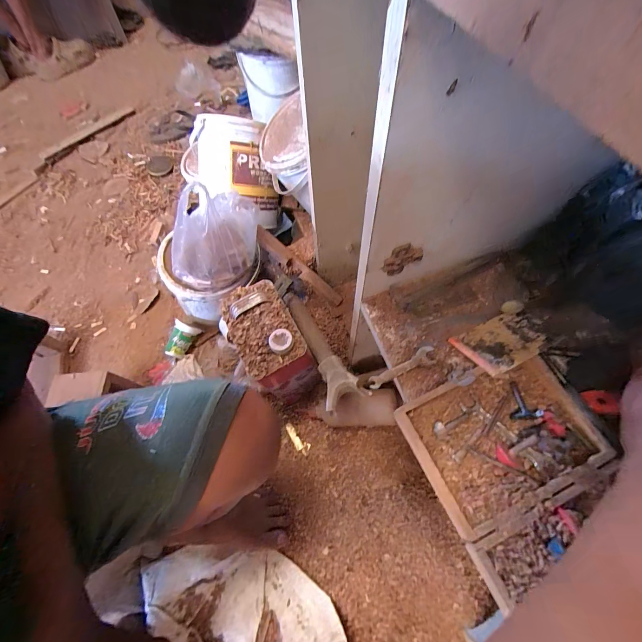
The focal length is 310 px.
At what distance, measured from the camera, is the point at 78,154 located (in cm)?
134.5

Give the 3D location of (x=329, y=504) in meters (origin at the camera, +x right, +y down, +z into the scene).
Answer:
(0.017, 0.362, 0.618)

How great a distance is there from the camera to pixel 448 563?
19.12 inches

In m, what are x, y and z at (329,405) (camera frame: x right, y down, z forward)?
(0.014, 0.136, 0.501)

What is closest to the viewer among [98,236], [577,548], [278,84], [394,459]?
[577,548]

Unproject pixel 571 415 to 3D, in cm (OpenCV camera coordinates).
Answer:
(25.8, 9.8, 32.3)

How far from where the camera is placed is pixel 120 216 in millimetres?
1126

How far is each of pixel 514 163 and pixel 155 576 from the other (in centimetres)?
81.2

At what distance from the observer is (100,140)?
1370 mm

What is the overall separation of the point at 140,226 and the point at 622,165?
3.974 ft

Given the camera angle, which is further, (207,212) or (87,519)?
(207,212)

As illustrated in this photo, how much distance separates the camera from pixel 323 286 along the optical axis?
0.684m

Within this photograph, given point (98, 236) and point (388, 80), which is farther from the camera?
point (98, 236)

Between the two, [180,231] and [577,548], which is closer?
[577,548]

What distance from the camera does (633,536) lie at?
6.74 inches

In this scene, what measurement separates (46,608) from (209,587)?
0.367 m

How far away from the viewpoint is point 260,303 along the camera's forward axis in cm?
55.6

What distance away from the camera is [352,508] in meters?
0.593

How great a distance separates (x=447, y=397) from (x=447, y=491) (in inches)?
3.60

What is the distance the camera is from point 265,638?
0.538 meters

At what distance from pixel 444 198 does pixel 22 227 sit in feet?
4.886

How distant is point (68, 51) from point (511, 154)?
258.8 cm

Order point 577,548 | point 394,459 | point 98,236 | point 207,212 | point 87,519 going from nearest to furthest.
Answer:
point 577,548
point 87,519
point 207,212
point 394,459
point 98,236
